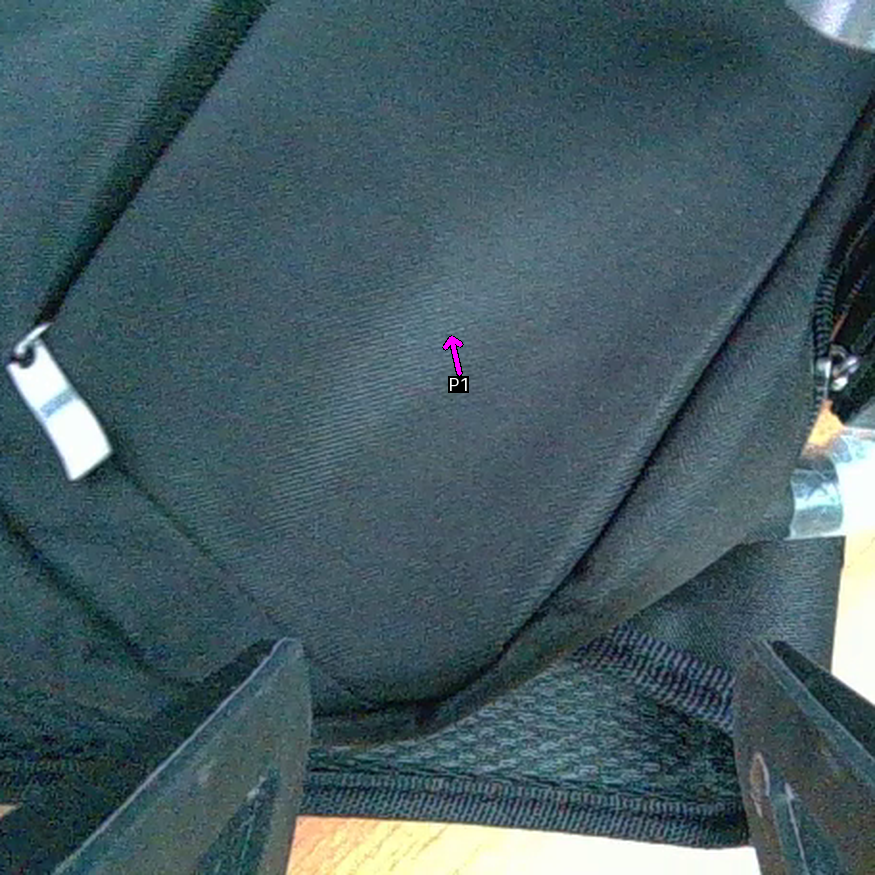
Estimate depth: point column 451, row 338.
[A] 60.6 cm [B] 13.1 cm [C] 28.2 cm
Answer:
B
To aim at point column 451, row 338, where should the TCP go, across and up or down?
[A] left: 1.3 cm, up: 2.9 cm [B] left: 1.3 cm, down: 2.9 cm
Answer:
A
